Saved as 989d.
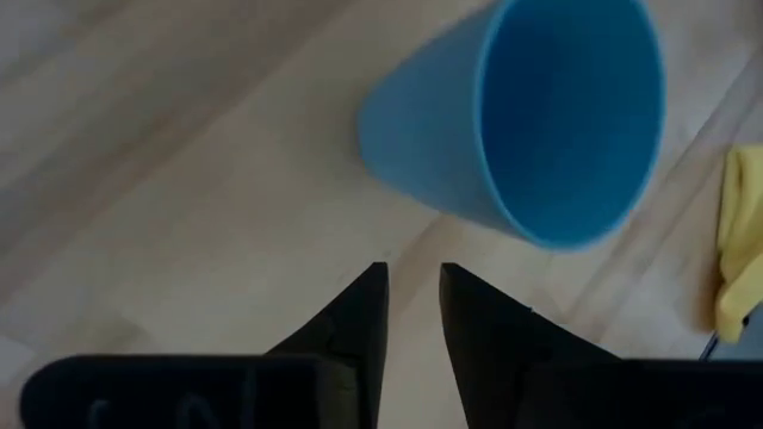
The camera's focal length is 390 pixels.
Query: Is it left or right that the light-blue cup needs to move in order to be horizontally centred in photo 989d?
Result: Left
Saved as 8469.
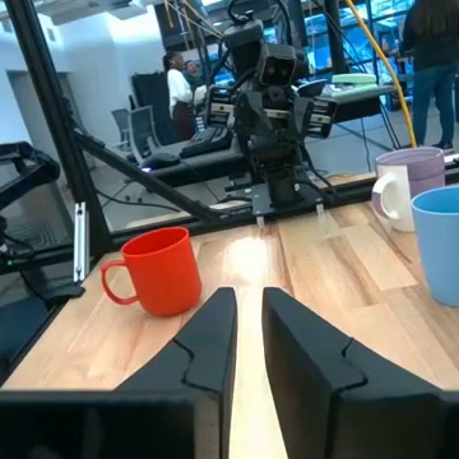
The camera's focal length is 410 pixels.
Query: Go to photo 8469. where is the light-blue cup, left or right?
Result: Right
